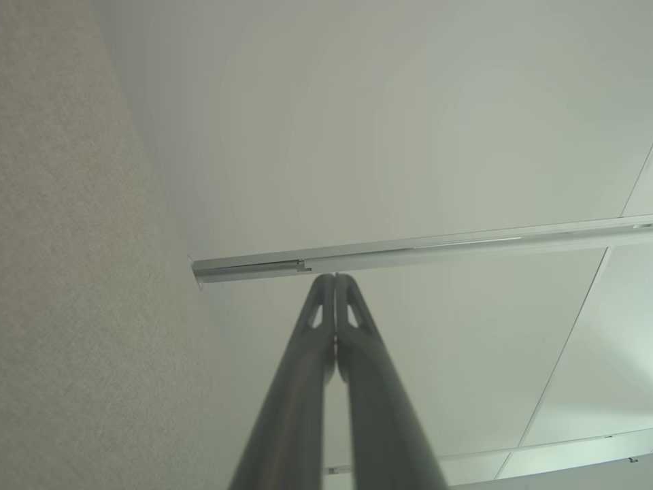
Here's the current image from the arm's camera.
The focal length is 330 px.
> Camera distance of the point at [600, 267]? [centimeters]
80.2
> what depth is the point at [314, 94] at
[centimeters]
57.9
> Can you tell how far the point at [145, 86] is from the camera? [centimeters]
55.4
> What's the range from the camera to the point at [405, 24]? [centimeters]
52.9
